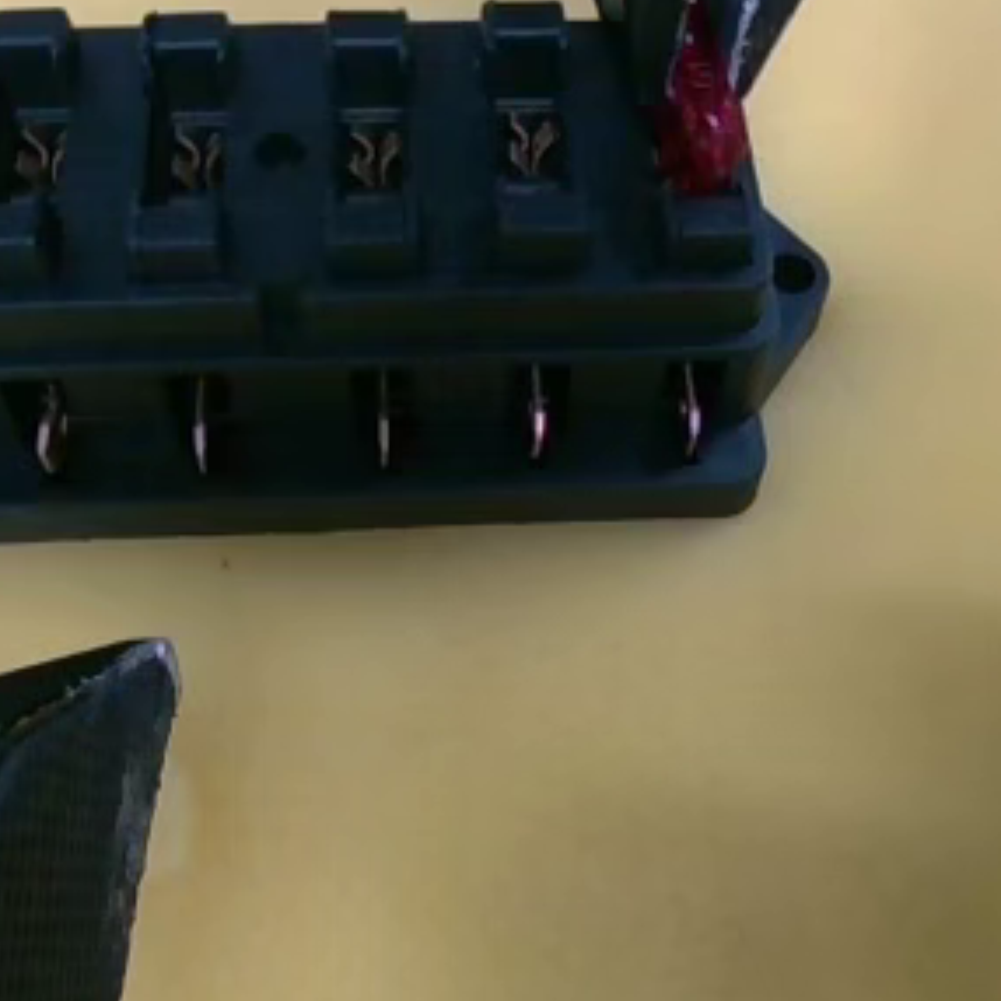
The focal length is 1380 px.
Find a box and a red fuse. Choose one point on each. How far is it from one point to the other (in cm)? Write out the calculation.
Box: pixel (288, 267), depth ~ 11.0 cm
Red fuse: pixel (698, 103), depth ~ 10.7 cm
Gap in the image plane ~ 3.5 cm
Depth gap = 11.0 - 10.7 = 0.3 cm
Total distance = sqrt(gap in the image plane**2 + depth gap**2) = sqrt(3.5**2 + 0.3**2) = 3.5 cm
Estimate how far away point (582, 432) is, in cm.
12.1
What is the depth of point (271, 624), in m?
0.12
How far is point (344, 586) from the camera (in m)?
0.12
